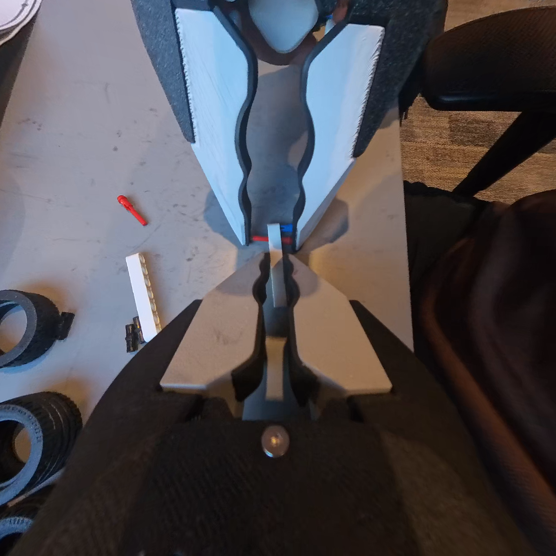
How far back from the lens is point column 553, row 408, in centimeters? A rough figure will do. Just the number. 12
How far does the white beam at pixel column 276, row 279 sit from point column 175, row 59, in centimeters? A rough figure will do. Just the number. 11
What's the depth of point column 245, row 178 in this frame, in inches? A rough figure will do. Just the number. 5
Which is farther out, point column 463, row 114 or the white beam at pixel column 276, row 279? point column 463, row 114
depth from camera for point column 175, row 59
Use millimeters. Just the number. 86
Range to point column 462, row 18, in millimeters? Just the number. 1112
